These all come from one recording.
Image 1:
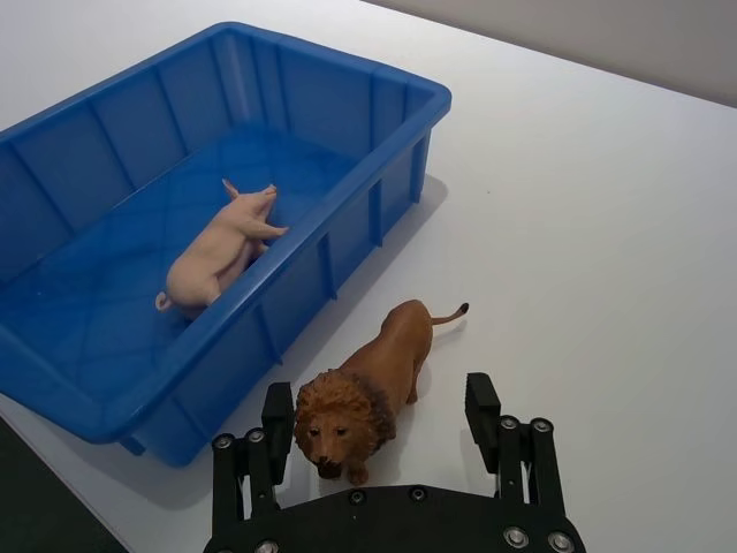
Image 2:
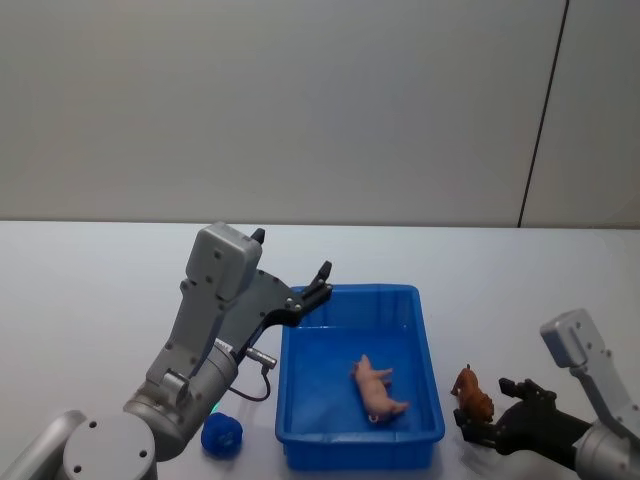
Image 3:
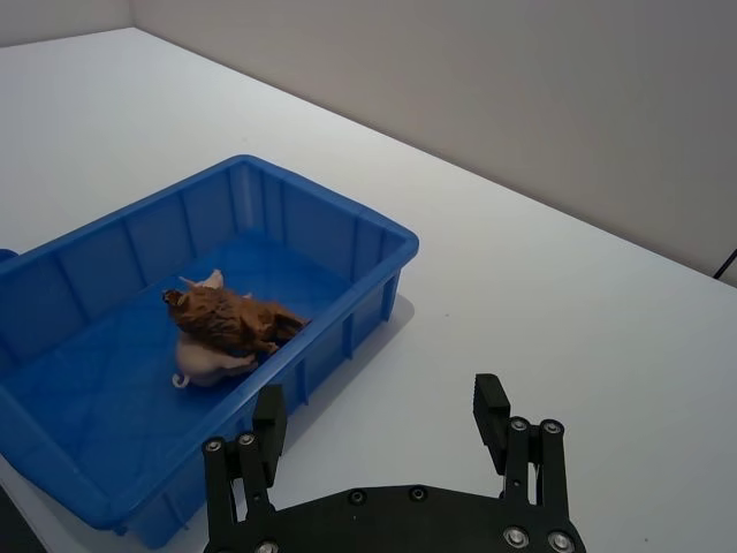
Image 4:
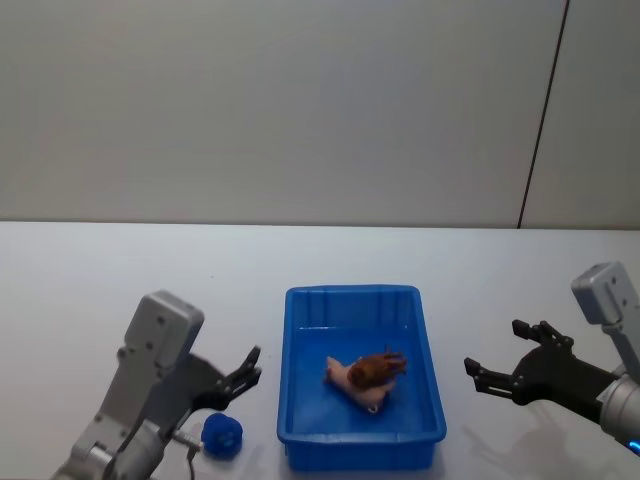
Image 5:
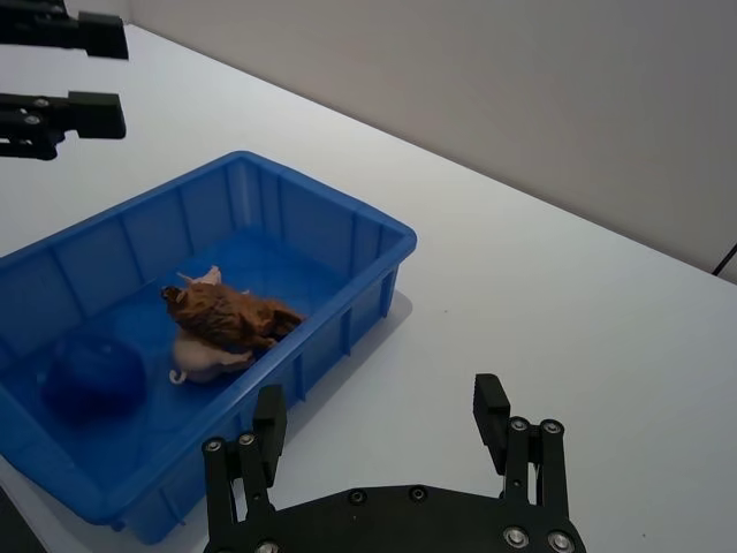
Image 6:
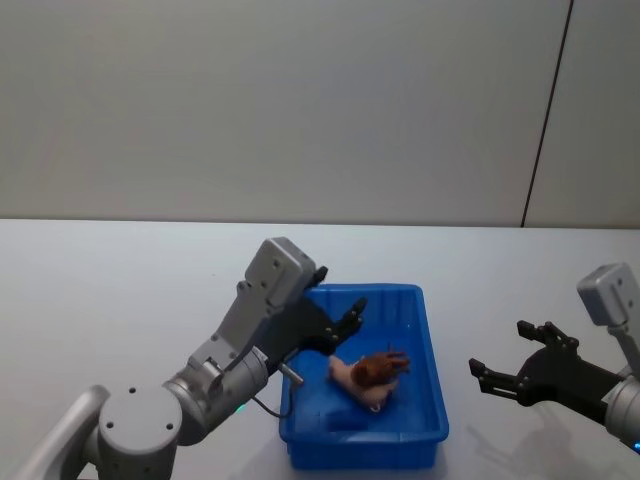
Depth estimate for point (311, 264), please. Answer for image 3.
Close to 38.5 cm.

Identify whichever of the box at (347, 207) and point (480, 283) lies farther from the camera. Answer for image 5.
Point (480, 283) is further away.

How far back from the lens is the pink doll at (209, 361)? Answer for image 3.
Depth: 27.6 cm.

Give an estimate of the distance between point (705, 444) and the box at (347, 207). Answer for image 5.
Roughly 28.9 cm in a straight line.

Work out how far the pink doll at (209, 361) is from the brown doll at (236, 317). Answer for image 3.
Around 3.3 cm, point to point.

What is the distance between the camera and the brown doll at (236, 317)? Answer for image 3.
The depth is 27.0 cm.

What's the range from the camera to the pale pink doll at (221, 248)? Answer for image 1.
The camera is 23.4 cm from the pale pink doll at (221, 248).

